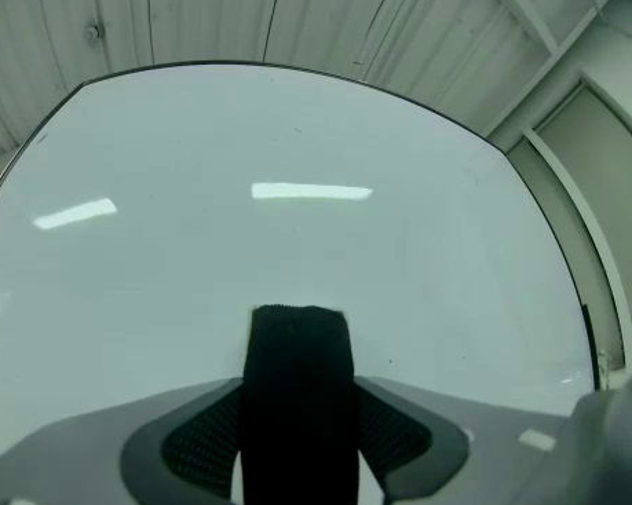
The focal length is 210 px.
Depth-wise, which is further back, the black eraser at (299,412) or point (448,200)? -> point (448,200)
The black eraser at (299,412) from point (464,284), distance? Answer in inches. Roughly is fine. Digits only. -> 7
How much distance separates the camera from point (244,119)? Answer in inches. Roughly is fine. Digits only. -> 8
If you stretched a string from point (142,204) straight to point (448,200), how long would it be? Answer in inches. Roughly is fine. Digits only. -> 13
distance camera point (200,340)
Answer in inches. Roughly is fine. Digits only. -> 4
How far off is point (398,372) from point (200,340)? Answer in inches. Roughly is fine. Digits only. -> 5
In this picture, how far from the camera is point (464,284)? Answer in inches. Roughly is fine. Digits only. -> 7
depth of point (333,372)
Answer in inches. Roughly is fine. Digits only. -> 4
